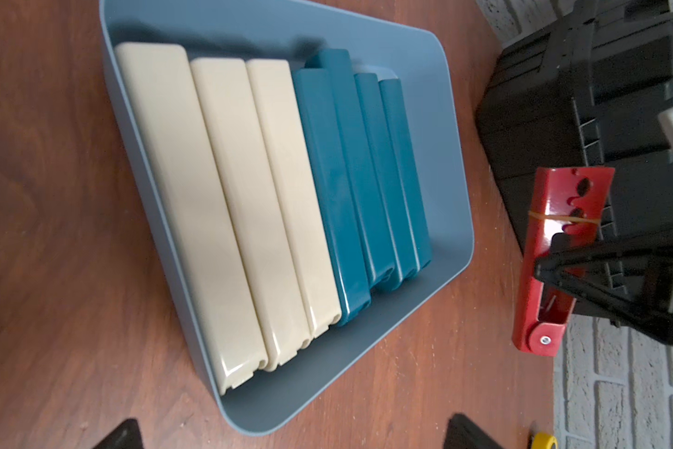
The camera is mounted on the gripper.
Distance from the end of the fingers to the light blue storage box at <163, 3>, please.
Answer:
0.166 m
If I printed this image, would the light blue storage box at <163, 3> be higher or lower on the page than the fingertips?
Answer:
higher
